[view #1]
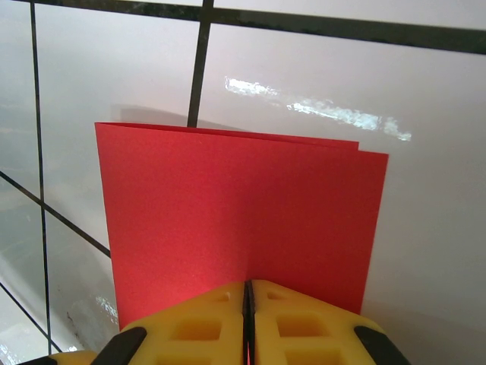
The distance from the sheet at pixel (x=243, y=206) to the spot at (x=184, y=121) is 3.4 centimeters.
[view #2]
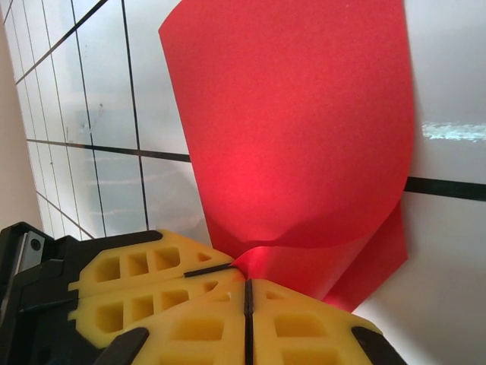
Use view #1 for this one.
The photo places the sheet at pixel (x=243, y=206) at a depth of 8.5 centimeters.
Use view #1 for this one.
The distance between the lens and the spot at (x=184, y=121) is 9.6 centimeters.
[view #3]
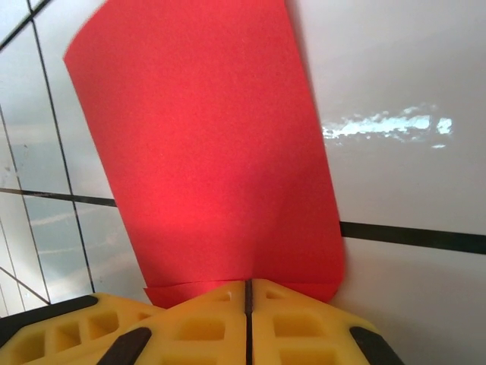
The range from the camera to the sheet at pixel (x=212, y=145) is 9.3 centimeters.
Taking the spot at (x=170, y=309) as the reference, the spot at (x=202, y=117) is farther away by 2.2 centimeters.
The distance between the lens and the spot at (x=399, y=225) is 6.6 centimeters.
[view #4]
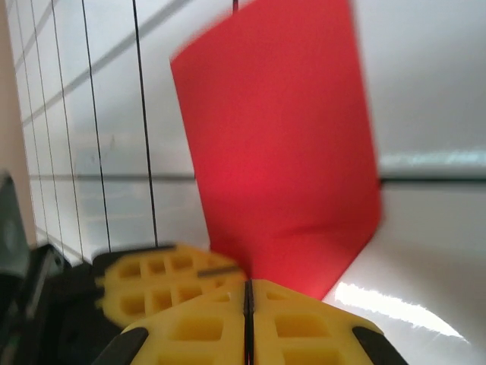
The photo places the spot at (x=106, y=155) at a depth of 27.3 centimeters.
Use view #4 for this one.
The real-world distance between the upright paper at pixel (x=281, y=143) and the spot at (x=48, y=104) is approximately 41.5 centimeters.
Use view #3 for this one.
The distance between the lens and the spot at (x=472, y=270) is 5.9 centimeters.
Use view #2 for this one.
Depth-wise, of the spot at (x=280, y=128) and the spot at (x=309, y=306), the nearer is the spot at (x=309, y=306).
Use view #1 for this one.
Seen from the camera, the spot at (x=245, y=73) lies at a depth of 8.0 centimeters.
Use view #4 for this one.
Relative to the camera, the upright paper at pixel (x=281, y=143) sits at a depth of 12.6 centimeters.
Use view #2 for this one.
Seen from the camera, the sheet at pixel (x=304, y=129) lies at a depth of 9.7 centimeters.
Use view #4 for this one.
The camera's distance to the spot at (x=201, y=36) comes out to 15.3 centimeters.
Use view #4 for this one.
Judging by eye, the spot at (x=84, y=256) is 36.6 centimeters from the camera.
